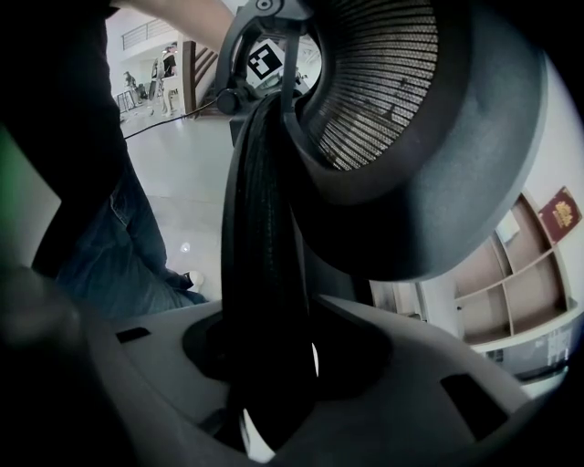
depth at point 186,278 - 80 cm
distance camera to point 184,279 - 77 cm
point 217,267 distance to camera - 95 cm
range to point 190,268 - 90 cm
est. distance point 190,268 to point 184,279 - 14 cm
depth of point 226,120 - 185 cm
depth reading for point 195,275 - 86 cm
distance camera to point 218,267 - 96 cm
